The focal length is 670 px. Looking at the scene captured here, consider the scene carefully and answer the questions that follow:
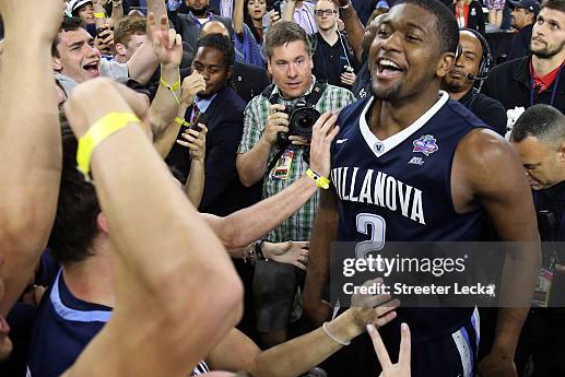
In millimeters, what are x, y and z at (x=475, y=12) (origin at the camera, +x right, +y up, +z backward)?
(2808, 2554, -9803)

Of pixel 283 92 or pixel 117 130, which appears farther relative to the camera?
pixel 283 92

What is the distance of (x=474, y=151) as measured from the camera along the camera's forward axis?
2.28 meters

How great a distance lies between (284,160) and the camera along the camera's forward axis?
12.2ft

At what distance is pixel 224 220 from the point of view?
2504mm

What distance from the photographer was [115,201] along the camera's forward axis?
0.92 metres

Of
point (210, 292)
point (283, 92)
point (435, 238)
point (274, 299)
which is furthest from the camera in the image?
point (283, 92)

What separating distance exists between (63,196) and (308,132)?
1970 millimetres

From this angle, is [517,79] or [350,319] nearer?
[350,319]

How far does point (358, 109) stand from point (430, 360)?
3.34 ft

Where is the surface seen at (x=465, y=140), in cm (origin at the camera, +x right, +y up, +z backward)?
(63, 17, -233)

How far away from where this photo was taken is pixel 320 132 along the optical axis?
2654 millimetres

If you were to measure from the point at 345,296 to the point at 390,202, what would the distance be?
1.65ft

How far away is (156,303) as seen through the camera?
93cm

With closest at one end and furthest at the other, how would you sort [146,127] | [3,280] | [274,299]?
[146,127], [3,280], [274,299]

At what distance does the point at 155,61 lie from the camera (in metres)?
4.17

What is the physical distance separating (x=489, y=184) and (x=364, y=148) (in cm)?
51

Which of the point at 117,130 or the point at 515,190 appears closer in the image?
the point at 117,130

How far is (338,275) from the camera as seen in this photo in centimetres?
273

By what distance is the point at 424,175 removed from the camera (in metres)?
2.37

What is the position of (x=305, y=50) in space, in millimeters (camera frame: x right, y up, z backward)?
(140, 843, -4112)

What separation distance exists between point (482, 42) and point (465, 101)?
50cm

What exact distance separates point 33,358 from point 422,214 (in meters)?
1.39
